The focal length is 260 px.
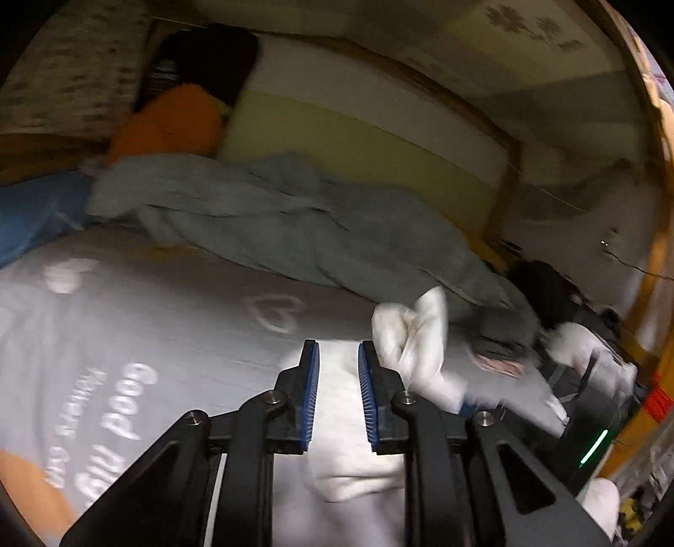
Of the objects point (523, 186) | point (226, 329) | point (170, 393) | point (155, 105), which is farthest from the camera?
point (523, 186)

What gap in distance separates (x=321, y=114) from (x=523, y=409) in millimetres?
1214

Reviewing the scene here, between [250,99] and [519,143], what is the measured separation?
1427 mm

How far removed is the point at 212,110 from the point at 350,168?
64.5 centimetres

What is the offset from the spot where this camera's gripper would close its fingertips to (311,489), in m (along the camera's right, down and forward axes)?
(-0.024, 0.172, 0.065)

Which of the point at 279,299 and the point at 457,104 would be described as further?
the point at 457,104

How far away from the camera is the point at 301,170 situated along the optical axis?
91.0 cm

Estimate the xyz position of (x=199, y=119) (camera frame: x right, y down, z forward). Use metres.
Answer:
(-0.510, -0.607, 0.736)

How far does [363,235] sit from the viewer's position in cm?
82.0

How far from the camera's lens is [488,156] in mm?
1149

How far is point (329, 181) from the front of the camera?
1.029m

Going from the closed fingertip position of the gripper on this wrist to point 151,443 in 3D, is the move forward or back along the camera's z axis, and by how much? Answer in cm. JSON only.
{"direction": "forward", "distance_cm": 3.8}

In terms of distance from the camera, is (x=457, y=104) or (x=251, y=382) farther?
(x=457, y=104)

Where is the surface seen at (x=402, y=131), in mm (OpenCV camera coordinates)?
(315, -698, 1040)

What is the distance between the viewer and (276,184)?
2.900 ft

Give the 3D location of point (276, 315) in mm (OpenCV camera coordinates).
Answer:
(-111, 66, 479)

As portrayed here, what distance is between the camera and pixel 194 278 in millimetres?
482

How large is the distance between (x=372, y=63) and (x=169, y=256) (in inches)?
44.81

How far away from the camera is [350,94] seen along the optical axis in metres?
0.926

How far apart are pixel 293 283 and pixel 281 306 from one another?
0.119 m

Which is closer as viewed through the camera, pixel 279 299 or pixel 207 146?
pixel 279 299

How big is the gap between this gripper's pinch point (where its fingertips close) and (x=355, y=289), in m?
0.519

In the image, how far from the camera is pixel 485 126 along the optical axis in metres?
1.035

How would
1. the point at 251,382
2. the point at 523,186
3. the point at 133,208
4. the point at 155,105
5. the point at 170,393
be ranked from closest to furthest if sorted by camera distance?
the point at 170,393, the point at 251,382, the point at 133,208, the point at 155,105, the point at 523,186

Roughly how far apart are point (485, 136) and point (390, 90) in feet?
1.978

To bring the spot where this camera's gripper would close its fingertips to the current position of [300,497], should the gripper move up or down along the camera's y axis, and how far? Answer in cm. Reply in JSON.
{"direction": "down", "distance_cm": 17.4}

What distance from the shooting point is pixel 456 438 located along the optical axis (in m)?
0.062
